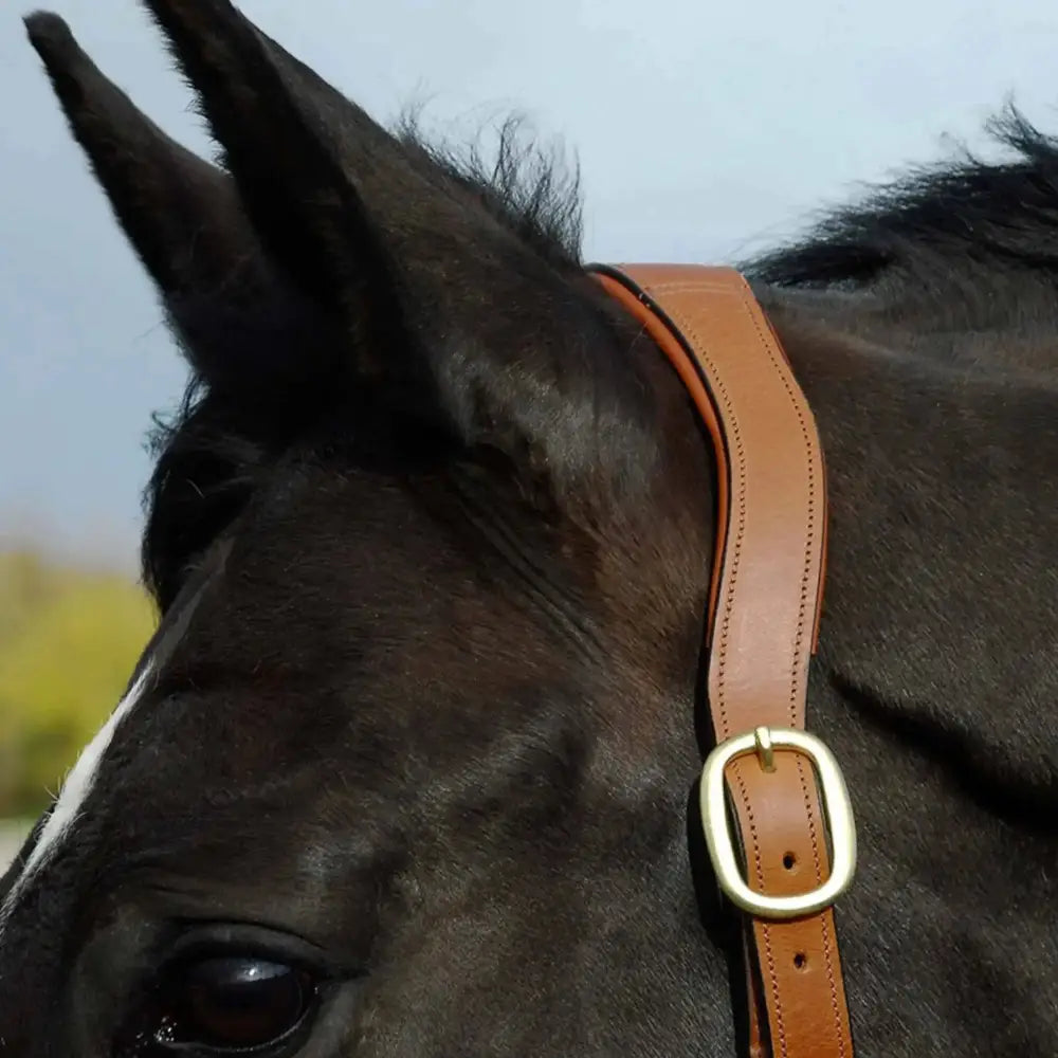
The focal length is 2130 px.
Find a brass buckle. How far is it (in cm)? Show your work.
Position in the image: (830, 809)
Endpoints: (755, 729), (800, 915)
Size in pixels = √((800 - 755)² + (915 - 729)²) = 191 px
Physical size ≈ 5.7 cm
Depth = focal length · physical size / size in pixels = 2130 · 5.7 / 191 = 63.6 cm
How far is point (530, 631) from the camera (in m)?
0.66
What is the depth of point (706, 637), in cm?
65.5
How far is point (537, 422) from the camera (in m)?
0.67
